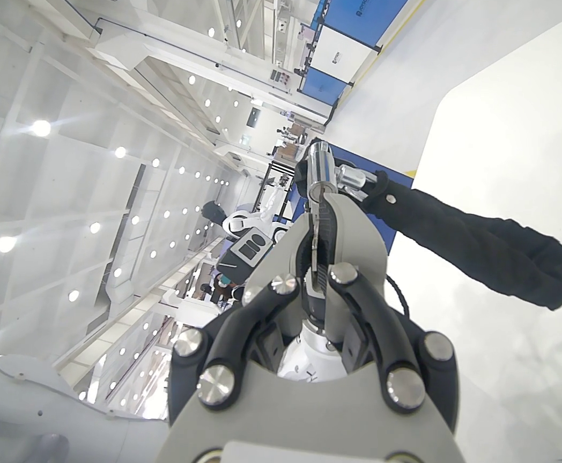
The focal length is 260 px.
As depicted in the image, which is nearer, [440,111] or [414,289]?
[414,289]

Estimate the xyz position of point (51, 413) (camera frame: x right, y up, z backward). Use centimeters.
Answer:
(-27.6, -22.0, -31.7)

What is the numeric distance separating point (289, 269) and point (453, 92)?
29.72 inches

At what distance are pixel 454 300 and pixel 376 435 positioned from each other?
446 millimetres

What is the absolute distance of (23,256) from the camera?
129.45 inches

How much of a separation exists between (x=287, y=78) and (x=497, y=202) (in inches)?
165.54

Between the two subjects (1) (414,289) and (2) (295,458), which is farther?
(1) (414,289)

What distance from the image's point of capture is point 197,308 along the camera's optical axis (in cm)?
562.3

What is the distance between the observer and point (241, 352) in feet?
0.231

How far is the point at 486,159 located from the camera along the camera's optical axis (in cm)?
43.6

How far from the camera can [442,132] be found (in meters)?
0.592

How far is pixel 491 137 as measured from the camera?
1.433 feet

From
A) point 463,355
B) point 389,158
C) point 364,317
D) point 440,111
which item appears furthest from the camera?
point 389,158

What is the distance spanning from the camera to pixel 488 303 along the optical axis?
347 mm

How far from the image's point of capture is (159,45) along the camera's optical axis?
339.2 centimetres

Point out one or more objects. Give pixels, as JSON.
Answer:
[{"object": "keyhole", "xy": [315, 190]}]

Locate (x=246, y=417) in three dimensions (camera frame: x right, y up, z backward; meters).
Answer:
(-0.007, -0.041, -0.059)

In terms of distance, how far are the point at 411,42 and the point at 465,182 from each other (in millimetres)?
3145
